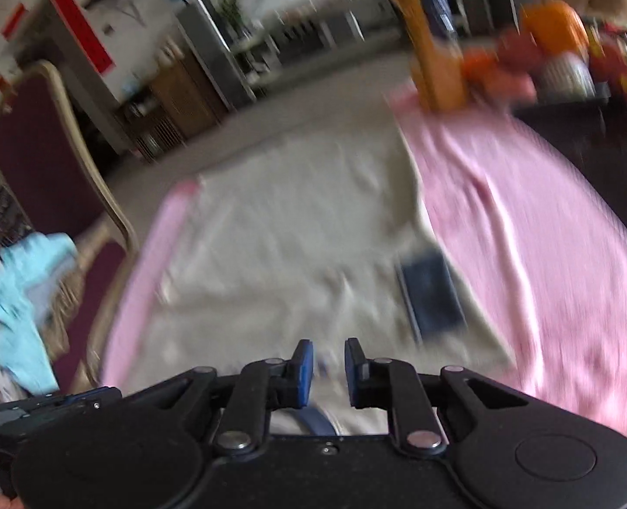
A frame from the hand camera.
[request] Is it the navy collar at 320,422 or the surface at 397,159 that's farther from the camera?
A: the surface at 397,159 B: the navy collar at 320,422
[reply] A
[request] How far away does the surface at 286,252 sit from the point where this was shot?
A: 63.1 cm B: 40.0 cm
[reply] B
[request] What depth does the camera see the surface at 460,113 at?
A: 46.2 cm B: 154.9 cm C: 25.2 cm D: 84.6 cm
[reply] A
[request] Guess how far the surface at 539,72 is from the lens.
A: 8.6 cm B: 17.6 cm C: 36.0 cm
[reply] C
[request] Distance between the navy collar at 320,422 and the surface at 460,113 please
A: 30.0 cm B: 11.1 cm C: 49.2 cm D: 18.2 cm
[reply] C
